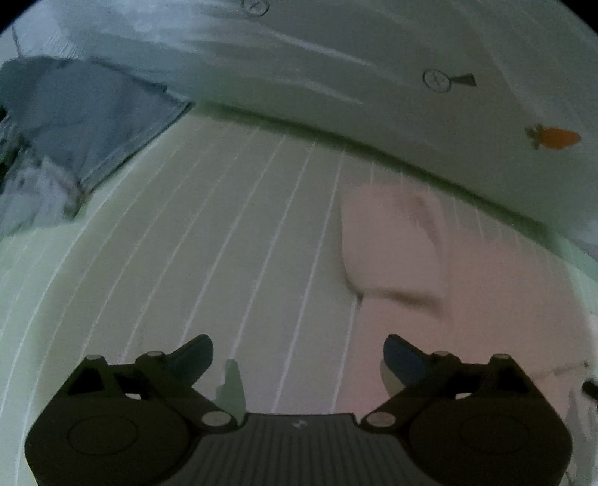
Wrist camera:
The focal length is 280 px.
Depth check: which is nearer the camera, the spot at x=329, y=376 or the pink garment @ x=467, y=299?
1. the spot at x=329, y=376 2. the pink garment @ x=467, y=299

1

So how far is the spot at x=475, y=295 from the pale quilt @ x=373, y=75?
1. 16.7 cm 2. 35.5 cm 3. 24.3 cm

3

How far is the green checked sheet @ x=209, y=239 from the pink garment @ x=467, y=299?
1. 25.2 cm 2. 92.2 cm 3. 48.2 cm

1

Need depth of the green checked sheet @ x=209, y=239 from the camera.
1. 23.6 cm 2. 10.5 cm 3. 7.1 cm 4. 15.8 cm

1

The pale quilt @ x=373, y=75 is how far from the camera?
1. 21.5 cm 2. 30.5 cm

1

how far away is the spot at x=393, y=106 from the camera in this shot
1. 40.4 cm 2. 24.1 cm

2

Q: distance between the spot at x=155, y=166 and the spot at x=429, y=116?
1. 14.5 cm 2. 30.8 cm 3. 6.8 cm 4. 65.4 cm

2

